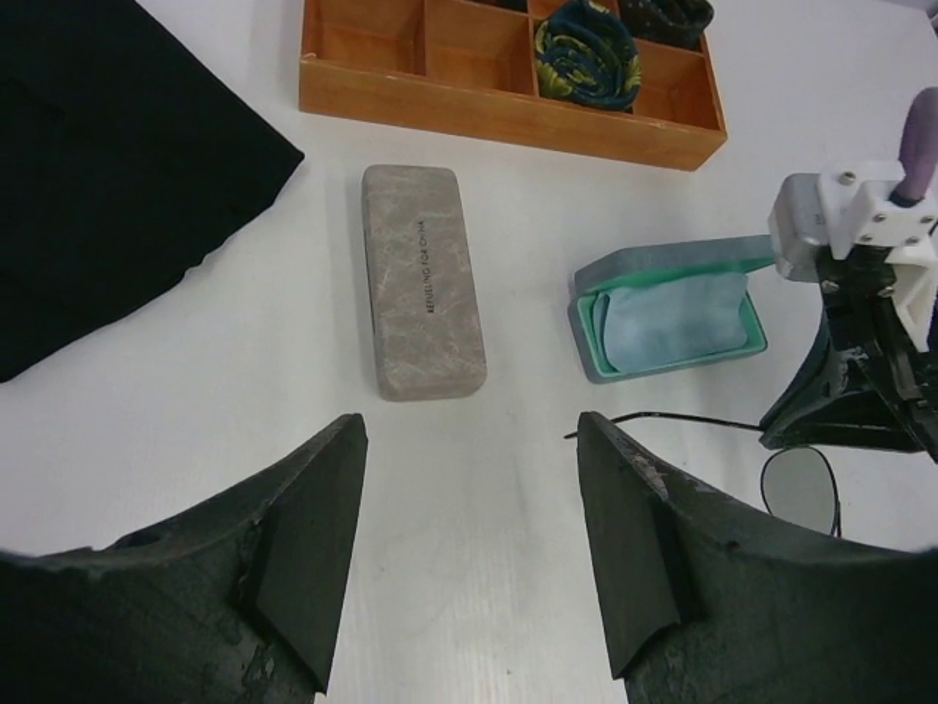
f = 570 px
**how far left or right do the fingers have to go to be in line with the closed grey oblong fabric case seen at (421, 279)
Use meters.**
It comes to 0.032 m to the left.

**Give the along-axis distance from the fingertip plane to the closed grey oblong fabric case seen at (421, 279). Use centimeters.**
That'd be 19.0 cm.

